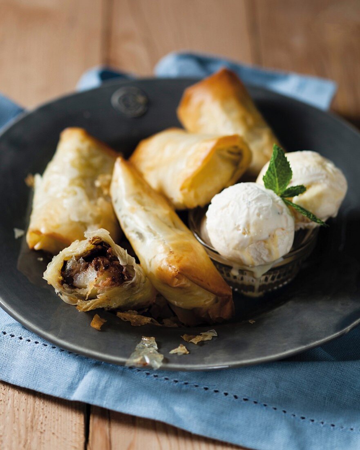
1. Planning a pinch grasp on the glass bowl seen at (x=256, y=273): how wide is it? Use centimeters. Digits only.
6.6
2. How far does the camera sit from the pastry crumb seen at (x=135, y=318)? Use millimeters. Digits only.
470
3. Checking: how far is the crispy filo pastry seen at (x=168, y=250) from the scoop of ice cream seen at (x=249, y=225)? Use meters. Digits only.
0.048
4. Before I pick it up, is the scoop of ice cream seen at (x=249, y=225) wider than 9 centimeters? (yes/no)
no
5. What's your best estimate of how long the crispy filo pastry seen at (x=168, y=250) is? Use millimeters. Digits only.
106
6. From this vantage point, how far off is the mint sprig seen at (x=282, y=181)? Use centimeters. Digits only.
48.2
